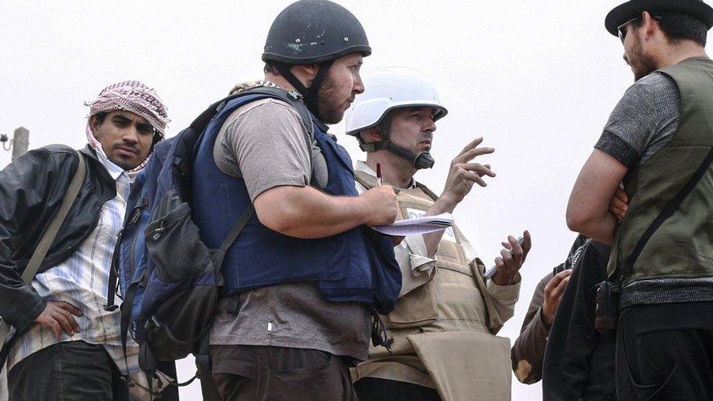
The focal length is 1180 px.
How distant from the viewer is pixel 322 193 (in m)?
3.88

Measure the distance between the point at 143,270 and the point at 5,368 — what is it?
1968mm

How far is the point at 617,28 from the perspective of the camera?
4582mm

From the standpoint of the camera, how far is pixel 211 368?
156 inches

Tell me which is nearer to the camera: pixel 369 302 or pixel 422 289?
pixel 369 302

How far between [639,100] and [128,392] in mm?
2858

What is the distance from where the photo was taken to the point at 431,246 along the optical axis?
5.21 meters

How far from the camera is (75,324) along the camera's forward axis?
535 centimetres

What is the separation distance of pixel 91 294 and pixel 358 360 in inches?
75.8

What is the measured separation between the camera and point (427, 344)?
198 inches

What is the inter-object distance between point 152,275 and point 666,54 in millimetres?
2056

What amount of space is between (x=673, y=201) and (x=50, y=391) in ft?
9.42

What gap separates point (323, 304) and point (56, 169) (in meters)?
2.30

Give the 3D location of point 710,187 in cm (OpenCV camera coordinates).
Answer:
(121, -4, 401)

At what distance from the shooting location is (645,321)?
394cm

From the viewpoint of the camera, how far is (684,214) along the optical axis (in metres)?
3.99

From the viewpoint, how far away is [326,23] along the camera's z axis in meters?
4.44

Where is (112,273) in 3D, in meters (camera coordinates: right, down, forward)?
(-1.16, 0.35, 5.61)

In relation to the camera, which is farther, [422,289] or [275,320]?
[422,289]

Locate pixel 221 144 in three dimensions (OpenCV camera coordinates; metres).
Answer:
(-0.46, -0.19, 4.02)
